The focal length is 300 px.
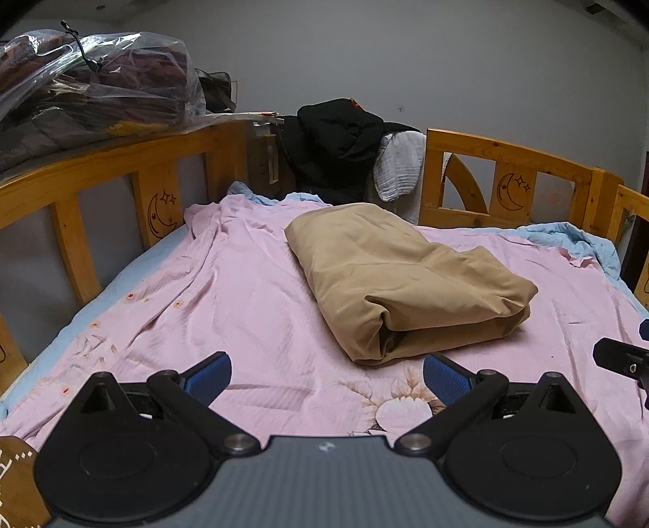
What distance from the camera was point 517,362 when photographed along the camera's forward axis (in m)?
0.309

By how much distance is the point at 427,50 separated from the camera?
5.535 feet

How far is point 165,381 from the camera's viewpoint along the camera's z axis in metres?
0.084

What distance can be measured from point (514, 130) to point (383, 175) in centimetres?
164.1

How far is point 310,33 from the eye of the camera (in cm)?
181.1

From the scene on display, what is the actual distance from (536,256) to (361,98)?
6.474ft

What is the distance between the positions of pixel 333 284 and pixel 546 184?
2.278m

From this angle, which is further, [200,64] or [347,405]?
[200,64]

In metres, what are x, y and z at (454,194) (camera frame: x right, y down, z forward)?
(0.526, -0.342, 1.119)

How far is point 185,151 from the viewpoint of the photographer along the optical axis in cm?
58.8

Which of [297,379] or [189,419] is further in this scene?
[297,379]

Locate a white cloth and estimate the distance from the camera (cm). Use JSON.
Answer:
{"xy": [400, 171], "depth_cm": 106.1}

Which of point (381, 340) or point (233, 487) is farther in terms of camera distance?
point (381, 340)

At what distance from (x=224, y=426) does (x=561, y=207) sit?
100.46 inches

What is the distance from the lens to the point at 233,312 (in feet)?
1.196

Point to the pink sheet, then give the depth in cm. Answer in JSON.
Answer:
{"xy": [227, 300], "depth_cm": 38.7}

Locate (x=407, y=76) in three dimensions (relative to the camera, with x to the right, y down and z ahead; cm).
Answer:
(61.9, -151.5, 183.3)

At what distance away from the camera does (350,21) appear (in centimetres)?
169.8

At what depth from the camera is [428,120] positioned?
6.457ft
